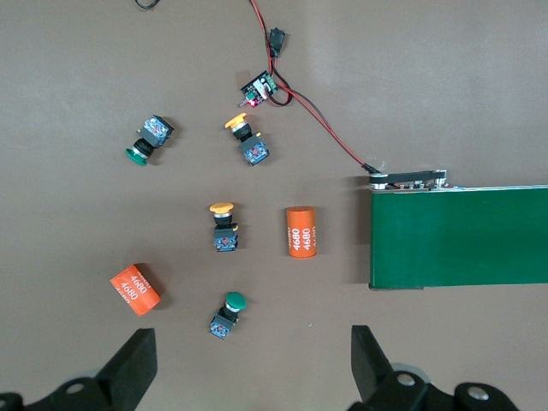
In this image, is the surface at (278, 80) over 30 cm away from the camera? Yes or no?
Yes.
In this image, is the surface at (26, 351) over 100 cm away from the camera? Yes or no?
No.
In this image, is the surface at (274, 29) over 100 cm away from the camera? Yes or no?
No.
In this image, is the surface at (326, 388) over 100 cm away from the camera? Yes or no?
No.
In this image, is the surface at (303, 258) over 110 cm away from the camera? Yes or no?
No.
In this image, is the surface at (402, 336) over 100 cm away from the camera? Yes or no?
No.
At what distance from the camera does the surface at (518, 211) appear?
Roughly 47.7 cm.
